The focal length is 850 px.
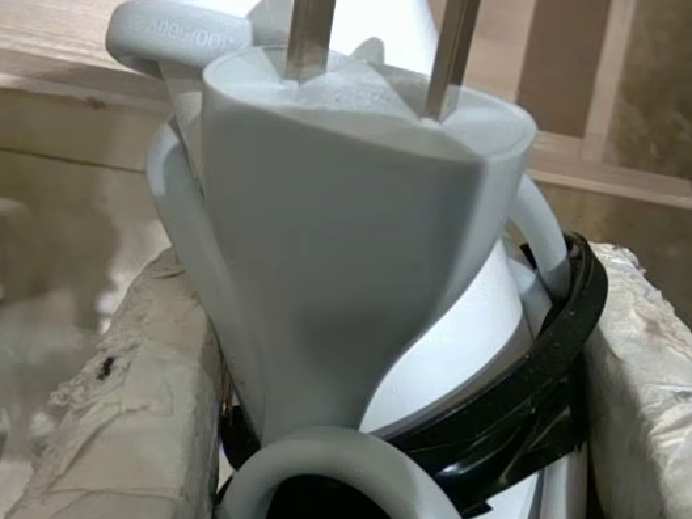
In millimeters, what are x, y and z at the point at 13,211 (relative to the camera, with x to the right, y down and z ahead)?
(-343, -48, 863)

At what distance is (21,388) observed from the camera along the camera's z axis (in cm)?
88.9

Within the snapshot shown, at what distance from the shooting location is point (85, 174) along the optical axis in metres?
0.879

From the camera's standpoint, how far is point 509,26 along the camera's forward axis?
714mm

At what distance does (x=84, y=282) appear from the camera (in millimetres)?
892

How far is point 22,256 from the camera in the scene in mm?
871

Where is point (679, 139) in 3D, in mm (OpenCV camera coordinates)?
(273, -98, 712)

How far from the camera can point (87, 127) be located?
87.2 cm

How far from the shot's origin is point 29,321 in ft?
2.892

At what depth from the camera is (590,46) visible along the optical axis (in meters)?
0.637

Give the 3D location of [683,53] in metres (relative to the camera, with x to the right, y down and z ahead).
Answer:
(0.279, -0.171, 0.724)

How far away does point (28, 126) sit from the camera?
858mm
